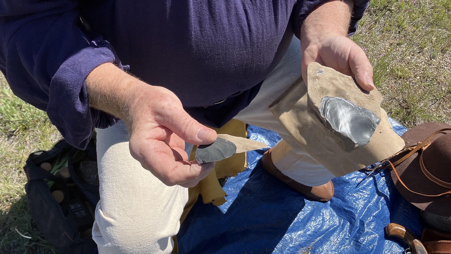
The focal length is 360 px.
**Question:** Need the closer of the blue fabric cuff located at (77, 96) and point (369, 29) to the camera.
(a) the blue fabric cuff located at (77, 96) (b) point (369, 29)
**Answer:** a

**Question:** Need the closer of the brown leather shoe and point (203, 50) to the camera.
(a) point (203, 50) (b) the brown leather shoe
**Answer:** a

**Question:** Report the depth value at point (5, 146).
(a) 855 mm (b) 398 mm
**Answer:** a

**Question:** Depth of point (9, 124) from the viewer?
(a) 1800 mm (b) 868 mm (c) 3733 mm (d) 7740 mm
**Answer:** b

**Question:** Next, the distance between the brown leather shoe located at (300, 188) and the blue fabric cuff located at (77, 96).
(a) 522 mm (b) 1121 mm
**Answer:** a

**Question:** Let me check the distance from point (5, 146) to point (369, 29).
(a) 550 mm (b) 1059 mm
**Answer:** b

